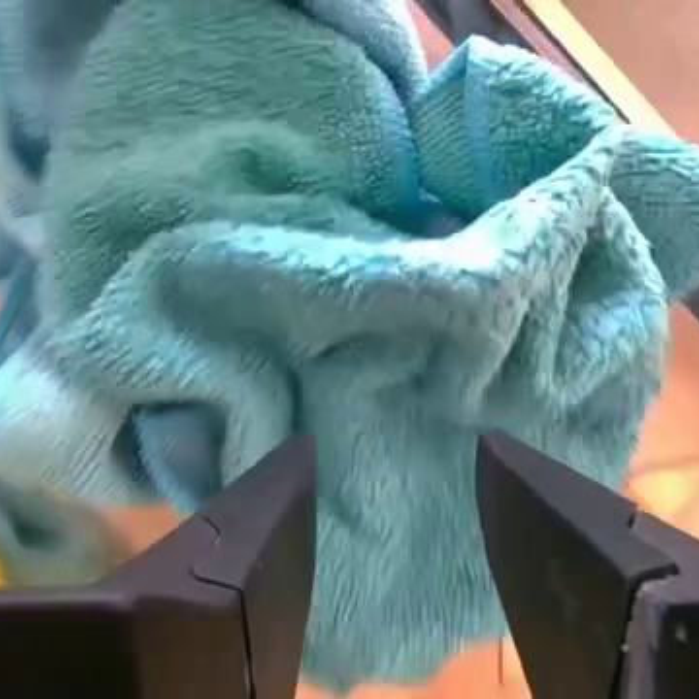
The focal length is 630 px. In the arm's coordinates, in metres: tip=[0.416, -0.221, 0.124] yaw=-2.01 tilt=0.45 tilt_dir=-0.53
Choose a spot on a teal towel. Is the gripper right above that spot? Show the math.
Teal towel: pixel (284, 255)
Going straight down, the gripper lands at: (388, 448)
Gap right in the picture ≈ -0.022 m
Gap up in the picture ≈ 0.037 m
Picture right, in the arm's axes = (cos(yaw), sin(yaw)) = (cos(-2.01), sin(-2.01)) = (-0.425, -0.905)
Picture up, in the arm's axes = (-sin(yaw), cos(yaw)) = (0.905, -0.425)
Move = gap right × picture right + gap up × picture up = -0.022 × (-0.425, -0.905) + 0.037 × (0.905, -0.425) = (0.043, 0.004) m
Target = tip + move = (0.416, -0.221) + (0.043, 0.004) = (0.459, -0.217) m
Distance to move = √(0.043² + 0.004²) = 0.043 m
Lined up (within 0.02 m)? 0.043 ≥ 0.02, so no
